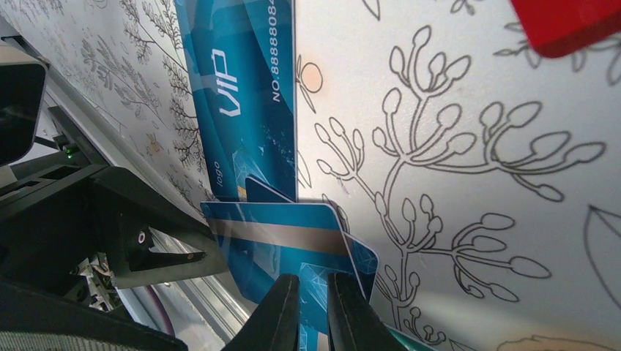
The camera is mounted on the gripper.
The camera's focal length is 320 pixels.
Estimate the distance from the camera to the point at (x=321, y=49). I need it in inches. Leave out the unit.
2.7
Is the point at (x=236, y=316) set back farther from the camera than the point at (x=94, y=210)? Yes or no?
yes
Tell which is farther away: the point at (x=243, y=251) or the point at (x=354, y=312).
point at (x=243, y=251)
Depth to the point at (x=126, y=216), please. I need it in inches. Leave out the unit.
6.1
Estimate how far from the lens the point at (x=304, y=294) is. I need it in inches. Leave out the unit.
4.5
